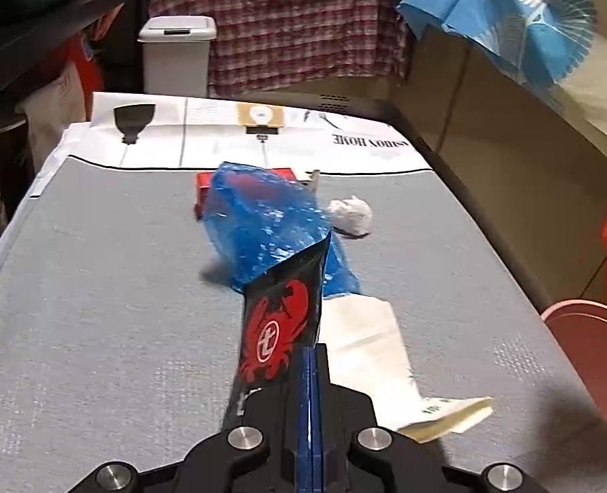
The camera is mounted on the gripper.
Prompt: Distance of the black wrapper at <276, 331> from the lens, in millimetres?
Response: Around 143mm.

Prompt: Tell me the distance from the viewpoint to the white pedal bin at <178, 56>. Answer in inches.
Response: 36.4in, roughly.

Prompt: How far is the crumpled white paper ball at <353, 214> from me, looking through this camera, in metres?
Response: It's about 0.377m away.

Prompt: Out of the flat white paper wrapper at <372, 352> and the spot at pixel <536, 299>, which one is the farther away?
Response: The spot at pixel <536, 299>.

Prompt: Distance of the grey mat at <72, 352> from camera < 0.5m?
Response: yes

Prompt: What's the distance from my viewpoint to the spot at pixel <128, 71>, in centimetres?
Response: Approximately 102.8cm.

